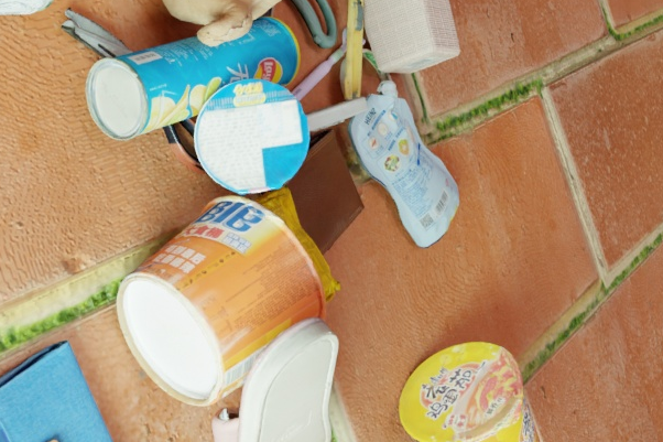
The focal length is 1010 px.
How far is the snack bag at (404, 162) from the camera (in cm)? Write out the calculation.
Edges: (364, 99), (446, 230)
Physical size across the line of sight ≈ 17.7 cm
Apparent size = sqrt((446 - 364)^2 + (230 - 99)^2) = 155 px
Distance = focal length * physical size / apparent size = 1010 * 17.7 / 155 = 115.3 cm
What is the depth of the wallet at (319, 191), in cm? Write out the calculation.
Edges: (311, 142), (344, 232)
Physical size across the line of sight ≈ 9.9 cm
Apparent size = sqrt((344 - 311)^2 + (232 - 142)^2) = 96 px
Distance = focal length * physical size / apparent size = 1010 * 9.9 / 96 = 104.2 cm
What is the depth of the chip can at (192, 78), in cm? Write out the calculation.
Edges: (87, 107), (299, 51)
Physical size across the line of sight ≈ 19.5 cm
Apparent size = sqrt((299 - 87)^2 + (107 - 51)^2) = 219 px
Distance = focal length * physical size / apparent size = 1010 * 19.5 / 219 = 89.9 cm
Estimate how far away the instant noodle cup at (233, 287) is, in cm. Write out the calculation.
Edges: (141, 368), (295, 235)
Physical size across the line of sight ≈ 16.6 cm
Apparent size = sqrt((295 - 141)^2 + (368 - 235)^2) = 203 px
Distance = focal length * physical size / apparent size = 1010 * 16.6 / 203 = 82.6 cm
